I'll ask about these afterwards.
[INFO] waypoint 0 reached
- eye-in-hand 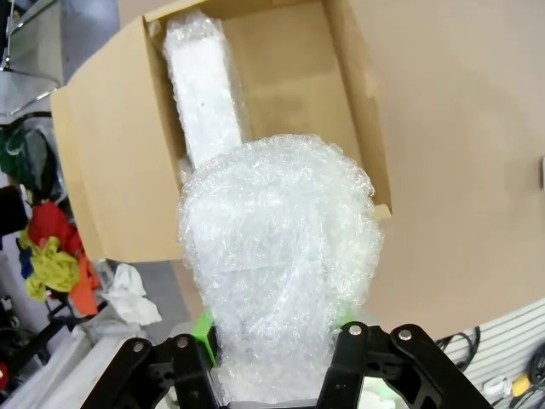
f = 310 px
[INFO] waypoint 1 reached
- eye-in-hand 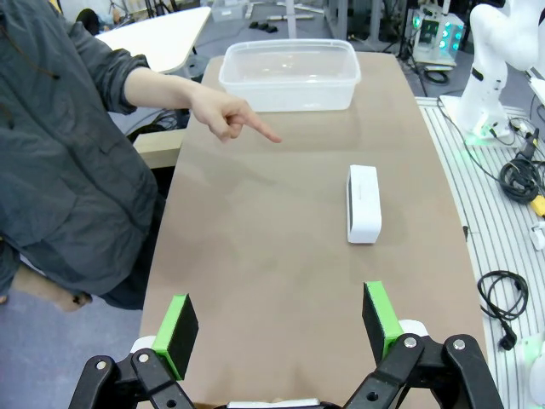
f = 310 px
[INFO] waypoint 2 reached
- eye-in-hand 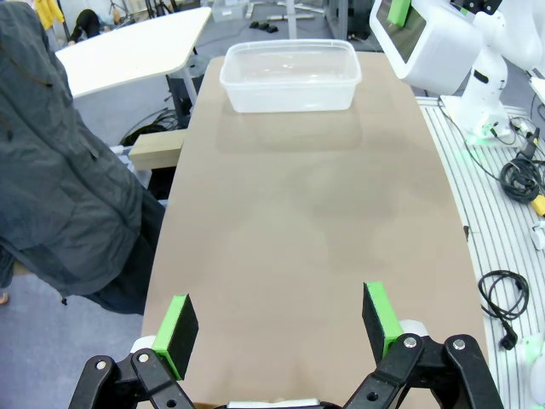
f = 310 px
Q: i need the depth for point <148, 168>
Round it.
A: Roughly 173 centimetres.
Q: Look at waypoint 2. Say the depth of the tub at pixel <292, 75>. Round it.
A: Roughly 82 centimetres.
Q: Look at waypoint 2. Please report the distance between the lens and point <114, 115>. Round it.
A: Roughly 232 centimetres.
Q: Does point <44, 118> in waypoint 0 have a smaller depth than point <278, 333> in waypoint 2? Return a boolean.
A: False
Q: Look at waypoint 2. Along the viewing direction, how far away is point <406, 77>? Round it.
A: Roughly 20 centimetres.
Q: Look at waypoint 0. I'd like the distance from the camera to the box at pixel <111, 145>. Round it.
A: Roughly 28 centimetres.
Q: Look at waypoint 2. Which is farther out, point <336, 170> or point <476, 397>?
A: Point <336, 170>.
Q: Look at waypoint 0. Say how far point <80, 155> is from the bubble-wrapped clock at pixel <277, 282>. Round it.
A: Roughly 34 centimetres.
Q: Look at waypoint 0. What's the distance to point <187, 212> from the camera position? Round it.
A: Roughly 11 centimetres.
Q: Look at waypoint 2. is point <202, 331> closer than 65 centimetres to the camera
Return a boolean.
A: True
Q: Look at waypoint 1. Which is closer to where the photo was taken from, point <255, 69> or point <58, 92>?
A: Point <58, 92>.
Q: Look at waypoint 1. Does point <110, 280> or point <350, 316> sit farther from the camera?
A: Point <110, 280>.
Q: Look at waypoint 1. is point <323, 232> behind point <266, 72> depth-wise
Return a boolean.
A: False
